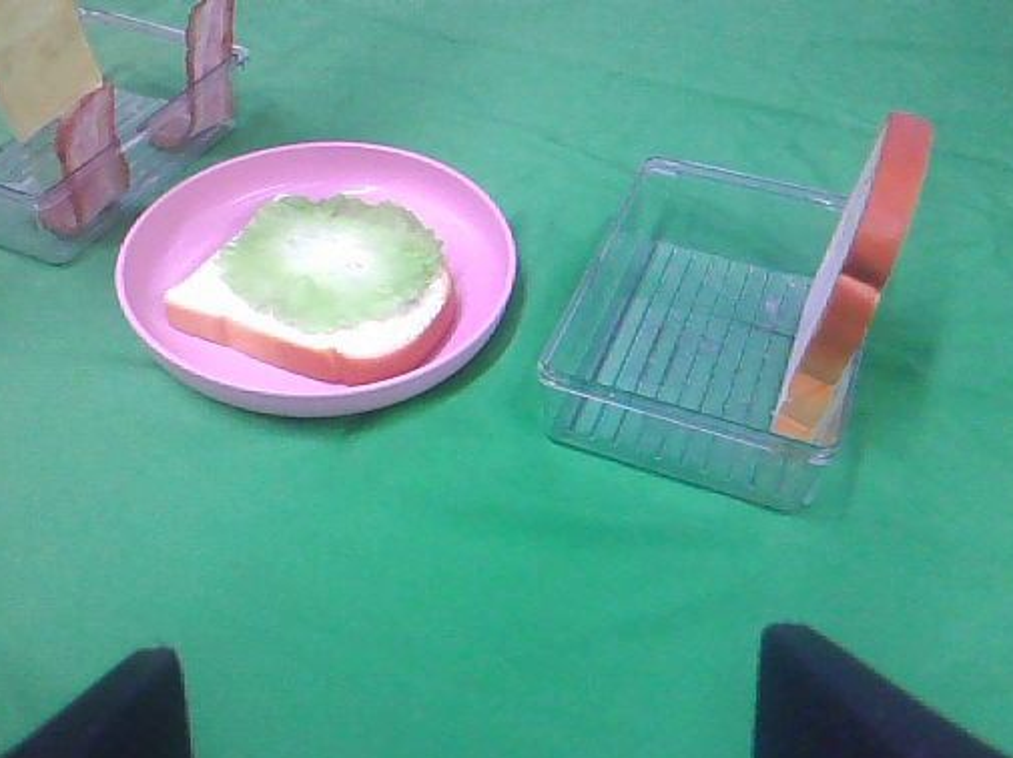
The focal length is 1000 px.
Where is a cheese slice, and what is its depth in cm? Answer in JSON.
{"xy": [31, 51], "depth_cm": 54.8}
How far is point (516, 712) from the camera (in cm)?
38.5
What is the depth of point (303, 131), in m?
0.65
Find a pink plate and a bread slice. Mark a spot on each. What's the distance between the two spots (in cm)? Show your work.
Pink plate: at (205, 209), depth ≈ 56.9 cm
Bread slice: at (329, 289), depth ≈ 50.4 cm
Offset across the image ≈ 9.6 cm
Depth offset = 56.9 − 50.4 = 6.5 cm
Distance = √(offset across the image² + depth offset²) = √(9.6² + 6.5²) = 11.6 cm
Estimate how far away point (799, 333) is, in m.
0.48
